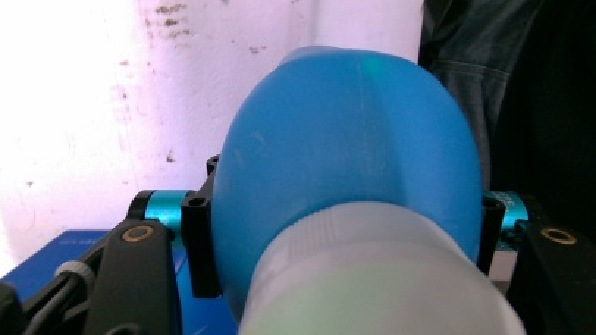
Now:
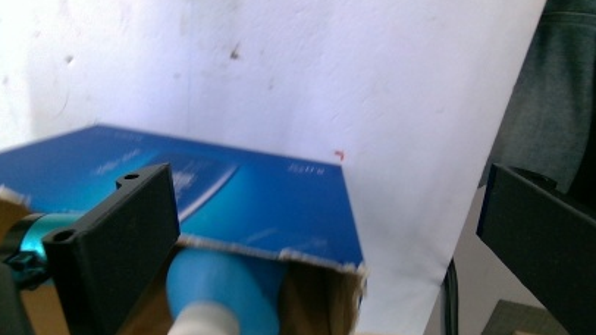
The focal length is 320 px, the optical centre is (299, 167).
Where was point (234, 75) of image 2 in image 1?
[173, 175]
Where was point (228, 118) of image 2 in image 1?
hidden
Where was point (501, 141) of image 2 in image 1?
hidden
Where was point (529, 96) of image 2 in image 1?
hidden
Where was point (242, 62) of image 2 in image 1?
[178, 163]
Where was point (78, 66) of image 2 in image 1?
[39, 188]
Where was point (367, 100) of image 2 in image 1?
hidden
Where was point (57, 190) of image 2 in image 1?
hidden
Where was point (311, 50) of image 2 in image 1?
hidden
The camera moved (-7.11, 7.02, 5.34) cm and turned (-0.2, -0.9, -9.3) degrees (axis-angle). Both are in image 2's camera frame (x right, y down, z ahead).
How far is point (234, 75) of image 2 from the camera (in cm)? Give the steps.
Same point in image 1: (173, 175)
Lens distortion: small
Without the rotation = (173, 175) rotated by (0.2, 0.9, 9.3) degrees = (179, 154)
Disparity in y = 154 - 75 = 79 px
Pixels from centre = 154 - 167 = -13 px
Depth = (focal length · move down - pixels from centre · move ahead) / disparity = (320 · 7.02 - (-13) · 5.34) / 79 = (2246.4 - (-69.42)) / 79 = 2315.82 / 79 = 29.3 cm
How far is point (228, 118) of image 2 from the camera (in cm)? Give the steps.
Same point in image 1: hidden, so can't triangulate
Depth ≈ 30.8 cm
